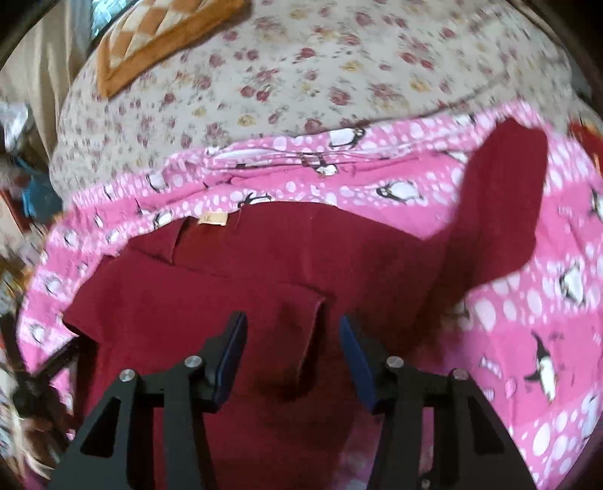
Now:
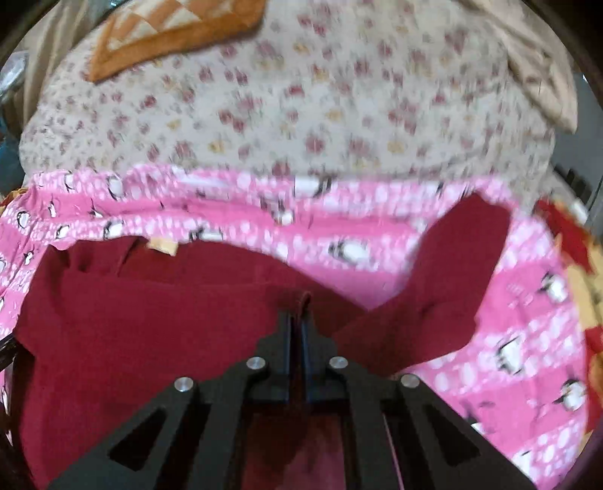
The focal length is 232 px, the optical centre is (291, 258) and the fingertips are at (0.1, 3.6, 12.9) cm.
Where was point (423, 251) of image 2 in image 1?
[470, 180]
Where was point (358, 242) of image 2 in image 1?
[404, 179]
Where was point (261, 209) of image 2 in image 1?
[303, 165]
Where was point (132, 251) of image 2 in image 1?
[184, 230]
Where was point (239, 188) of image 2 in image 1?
[277, 151]
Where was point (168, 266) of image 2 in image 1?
[220, 235]
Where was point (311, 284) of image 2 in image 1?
[366, 224]
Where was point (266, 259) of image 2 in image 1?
[315, 206]
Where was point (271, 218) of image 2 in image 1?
[315, 171]
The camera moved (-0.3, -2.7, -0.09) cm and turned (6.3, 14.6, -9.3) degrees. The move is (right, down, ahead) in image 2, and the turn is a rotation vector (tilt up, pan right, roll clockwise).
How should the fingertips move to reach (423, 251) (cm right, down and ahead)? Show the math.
In image 1: (470, 180)
Lens distortion: too large to triangulate
Depth ~ 21.9 cm
Right of the camera ~ 14.2 cm
Down from the camera ~ -0.8 cm
From the fingertips = (right, down, depth) - fingertips = (14.2, -0.8, 21.9) - (0.1, 3.6, 12.9) = (14.1, -4.4, 9.0) cm
Would the fingertips close on that exact spot? no
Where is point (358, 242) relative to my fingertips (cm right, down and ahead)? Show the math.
In image 1: (404, 179)
Lens distortion: too large to triangulate
Depth ~ 28.6 cm
Right of the camera ~ 8.7 cm
Down from the camera ~ -2.0 cm
From the fingertips = (right, down, depth) - fingertips = (8.7, -2.0, 28.6) - (0.1, 3.6, 12.9) = (8.6, -5.6, 15.7) cm
Would the fingertips close on that exact spot? no
